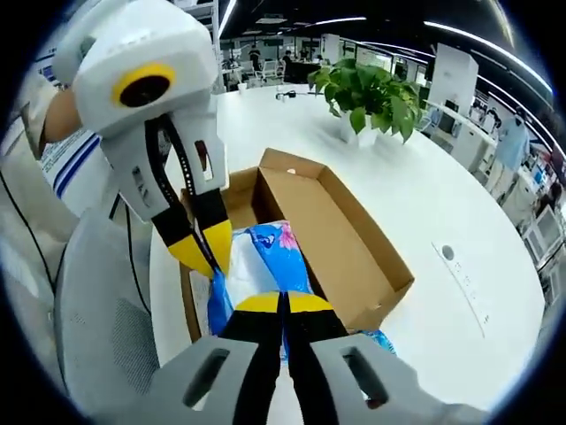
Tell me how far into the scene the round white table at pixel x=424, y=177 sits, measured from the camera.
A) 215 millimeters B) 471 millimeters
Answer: B)
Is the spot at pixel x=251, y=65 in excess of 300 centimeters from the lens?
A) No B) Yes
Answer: B)
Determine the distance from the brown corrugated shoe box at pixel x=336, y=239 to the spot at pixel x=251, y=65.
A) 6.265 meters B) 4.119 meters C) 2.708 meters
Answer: A)
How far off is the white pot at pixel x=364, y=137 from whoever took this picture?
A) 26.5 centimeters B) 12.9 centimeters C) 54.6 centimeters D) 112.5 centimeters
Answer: C)
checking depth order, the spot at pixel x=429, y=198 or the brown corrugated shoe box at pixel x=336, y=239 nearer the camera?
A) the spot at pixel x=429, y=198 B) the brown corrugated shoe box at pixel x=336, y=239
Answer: B)
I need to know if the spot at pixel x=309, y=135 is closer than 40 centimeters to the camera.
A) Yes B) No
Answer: B)
